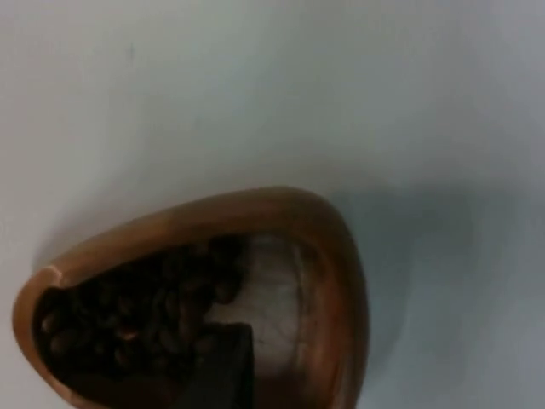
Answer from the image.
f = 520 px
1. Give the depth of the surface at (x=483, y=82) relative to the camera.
Roughly 15.2 centimeters
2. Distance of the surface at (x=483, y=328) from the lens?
Roughly 16.3 centimeters
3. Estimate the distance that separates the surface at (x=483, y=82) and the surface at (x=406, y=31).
Roughly 2.7 centimeters
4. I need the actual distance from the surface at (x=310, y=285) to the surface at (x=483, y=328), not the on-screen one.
Roughly 5.8 centimeters
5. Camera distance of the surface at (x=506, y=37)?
Roughly 15.0 centimeters
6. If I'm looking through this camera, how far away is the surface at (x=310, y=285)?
Roughly 15.0 centimeters
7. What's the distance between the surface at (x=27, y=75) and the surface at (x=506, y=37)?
Roughly 13.9 centimeters
